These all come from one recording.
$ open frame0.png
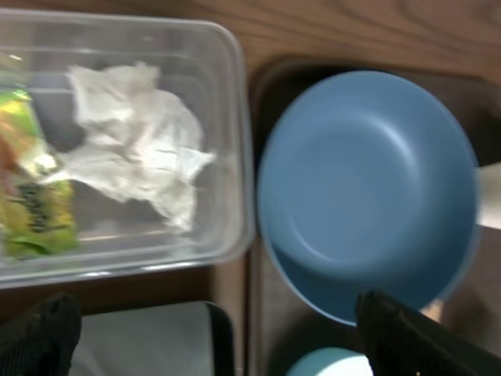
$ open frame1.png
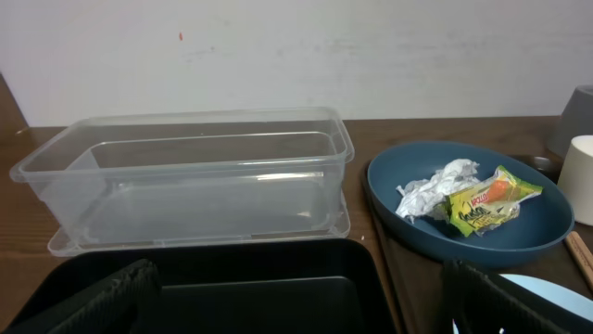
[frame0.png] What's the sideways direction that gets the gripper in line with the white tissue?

left

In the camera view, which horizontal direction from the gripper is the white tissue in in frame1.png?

right

